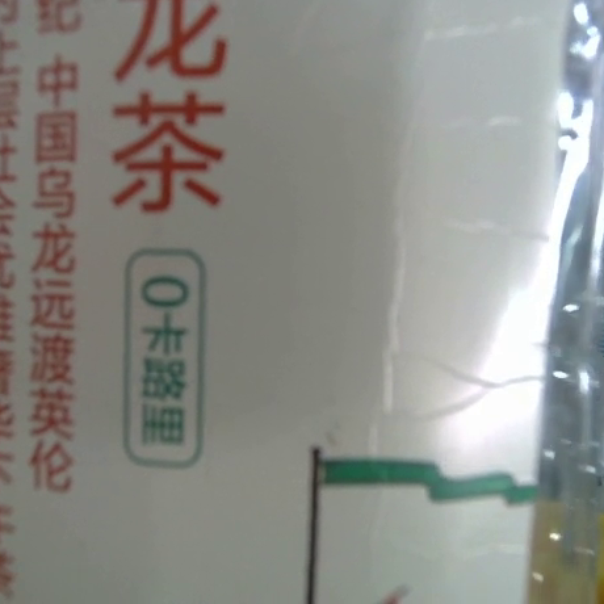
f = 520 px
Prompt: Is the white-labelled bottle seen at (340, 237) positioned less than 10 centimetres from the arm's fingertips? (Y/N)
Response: Y

